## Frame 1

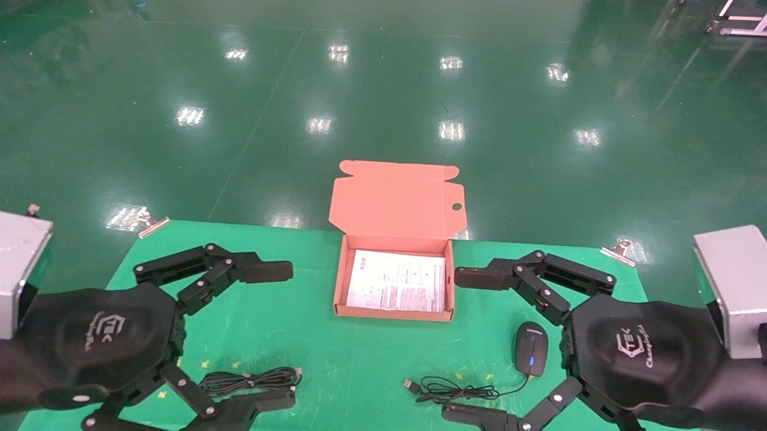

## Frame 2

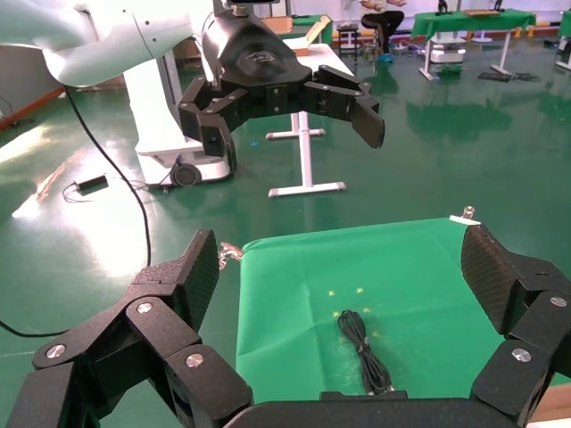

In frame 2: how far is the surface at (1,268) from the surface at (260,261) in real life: 1.72 m
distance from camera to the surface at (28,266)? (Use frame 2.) 1.98 m
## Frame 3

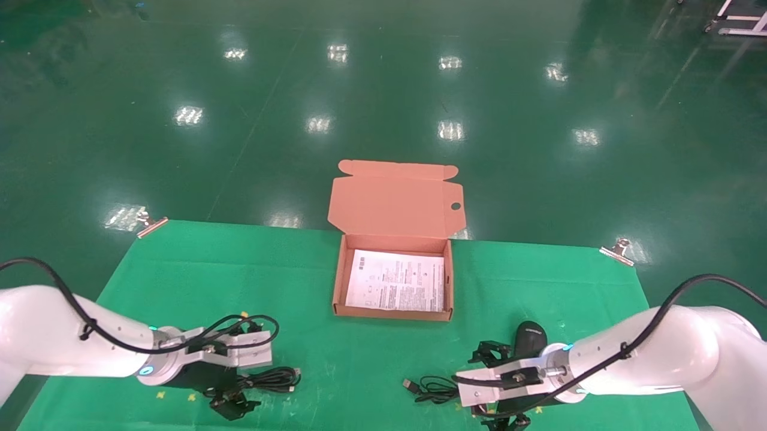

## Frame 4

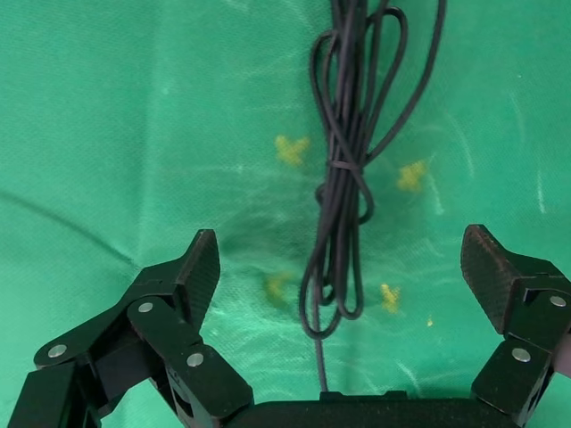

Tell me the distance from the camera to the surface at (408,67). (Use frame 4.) 0.16 m
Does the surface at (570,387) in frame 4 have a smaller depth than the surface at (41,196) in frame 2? Yes
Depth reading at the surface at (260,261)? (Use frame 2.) 0.88 m
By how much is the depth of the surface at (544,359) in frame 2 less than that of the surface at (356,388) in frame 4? 0.11 m
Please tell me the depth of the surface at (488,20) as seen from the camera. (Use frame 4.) 0.16 m
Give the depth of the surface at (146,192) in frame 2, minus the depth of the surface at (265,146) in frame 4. 2.34 m
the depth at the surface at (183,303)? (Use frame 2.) 0.12 m
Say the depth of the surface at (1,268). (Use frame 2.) 1.97 m
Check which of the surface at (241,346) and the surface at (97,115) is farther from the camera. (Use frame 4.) The surface at (241,346)
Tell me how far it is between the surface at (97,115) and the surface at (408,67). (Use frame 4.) 0.12 m
